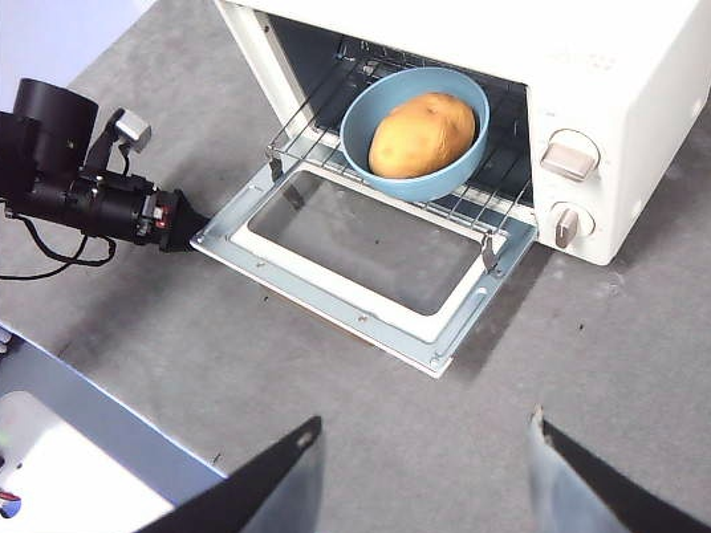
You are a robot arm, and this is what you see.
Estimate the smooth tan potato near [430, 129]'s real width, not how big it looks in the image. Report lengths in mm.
60 mm
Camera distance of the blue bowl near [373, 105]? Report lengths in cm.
50.0 cm
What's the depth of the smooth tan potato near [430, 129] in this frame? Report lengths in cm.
45.8 cm
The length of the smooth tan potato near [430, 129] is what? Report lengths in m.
0.090 m
